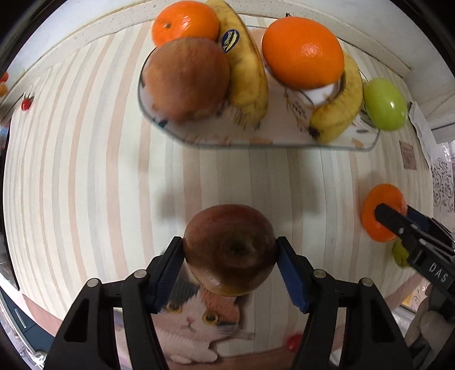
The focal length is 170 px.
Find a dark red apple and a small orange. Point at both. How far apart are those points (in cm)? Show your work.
Dark red apple: at (229, 248), depth: about 8.9 cm
Small orange: at (302, 53), depth: about 9.5 cm
Gap in the image plane: about 15.2 cm
Depth gap = 9.5 - 8.9 = 0.6 cm
Straight-line distance = sqrt(gap in the image plane^2 + depth gap^2) = sqrt(15.2^2 + 0.6^2) = 15.2 cm
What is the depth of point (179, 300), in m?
0.146
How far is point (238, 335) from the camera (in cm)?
14.8
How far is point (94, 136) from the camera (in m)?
0.143
